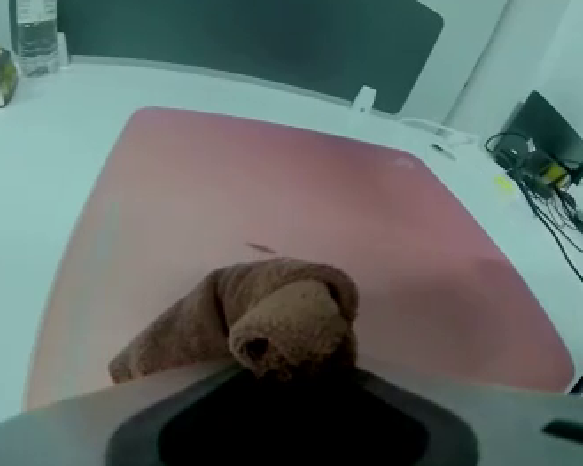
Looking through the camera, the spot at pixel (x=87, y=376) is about 4.0 inches away.
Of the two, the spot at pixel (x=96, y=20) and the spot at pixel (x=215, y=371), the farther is the spot at pixel (x=96, y=20).
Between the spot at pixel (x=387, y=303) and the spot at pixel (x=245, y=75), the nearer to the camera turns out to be the spot at pixel (x=387, y=303).
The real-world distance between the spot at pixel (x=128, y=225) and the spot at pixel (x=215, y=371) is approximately 5.1 inches.
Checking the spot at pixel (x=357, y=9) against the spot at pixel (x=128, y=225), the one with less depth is the spot at pixel (x=128, y=225).
